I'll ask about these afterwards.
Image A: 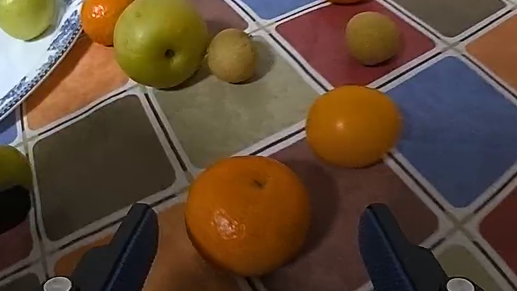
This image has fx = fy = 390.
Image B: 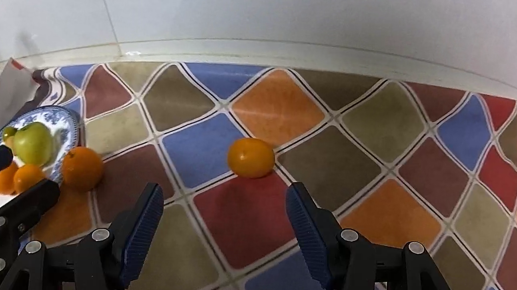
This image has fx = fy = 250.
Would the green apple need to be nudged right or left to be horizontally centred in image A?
right
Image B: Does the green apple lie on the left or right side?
left
